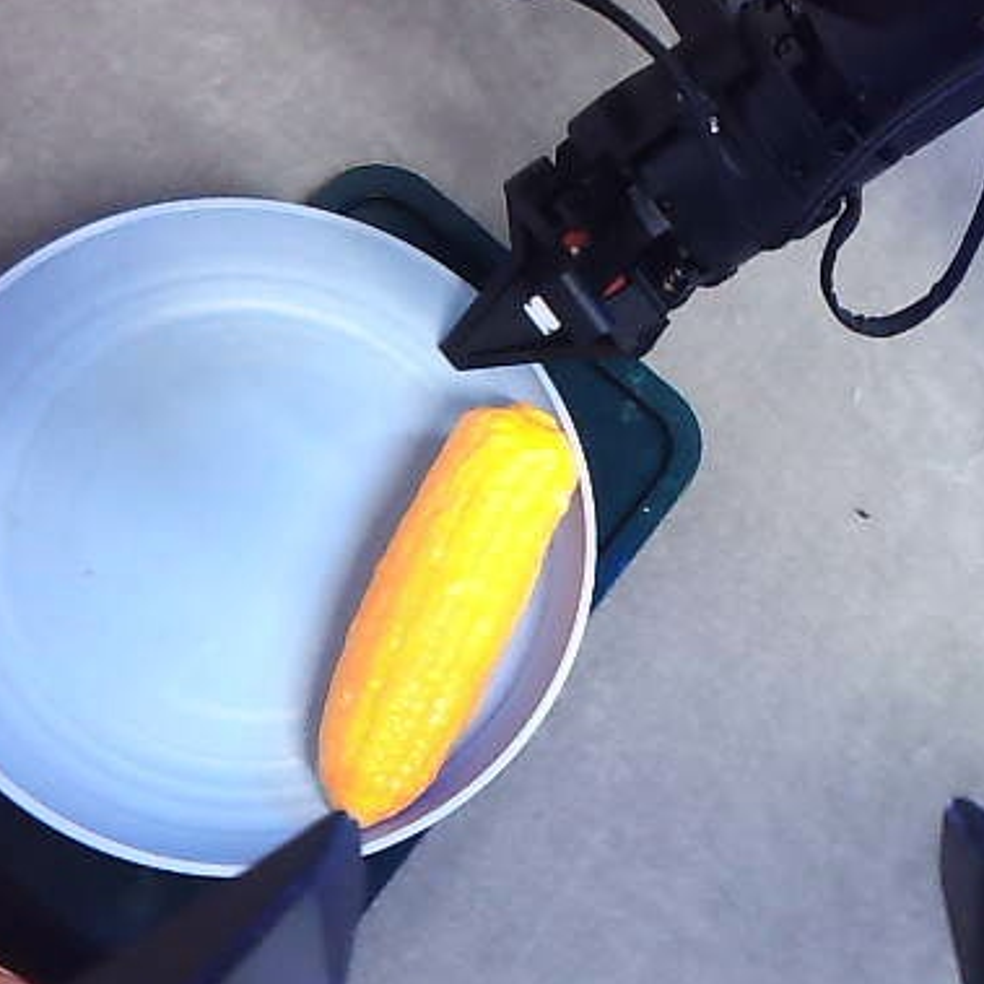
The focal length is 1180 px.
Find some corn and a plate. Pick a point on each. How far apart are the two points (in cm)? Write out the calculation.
Corn: at (447, 593), depth ≈ 35.2 cm
Plate: at (159, 450), depth ≈ 38.2 cm
Offset in the image plane ≈ 10.8 cm
Depth offset = 38.2 - 35.2 = 3.0 cm
Straight-line distance = √(offset in the image plane² + depth offset²) = √(10.8² + 3.0²) = 11.2 cm
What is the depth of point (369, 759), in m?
0.342
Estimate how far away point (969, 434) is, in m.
0.487
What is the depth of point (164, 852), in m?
0.332
